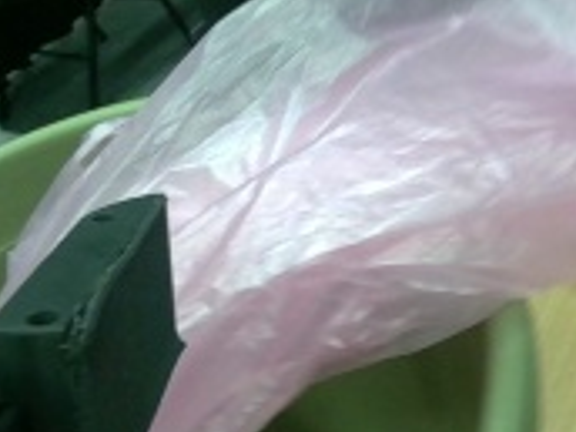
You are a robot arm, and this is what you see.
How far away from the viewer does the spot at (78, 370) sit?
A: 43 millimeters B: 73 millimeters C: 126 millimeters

B

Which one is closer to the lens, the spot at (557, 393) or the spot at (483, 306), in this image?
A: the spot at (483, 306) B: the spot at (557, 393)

A

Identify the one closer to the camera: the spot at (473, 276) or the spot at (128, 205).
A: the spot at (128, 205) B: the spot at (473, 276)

A

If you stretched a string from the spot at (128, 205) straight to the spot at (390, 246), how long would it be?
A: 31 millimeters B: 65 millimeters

B

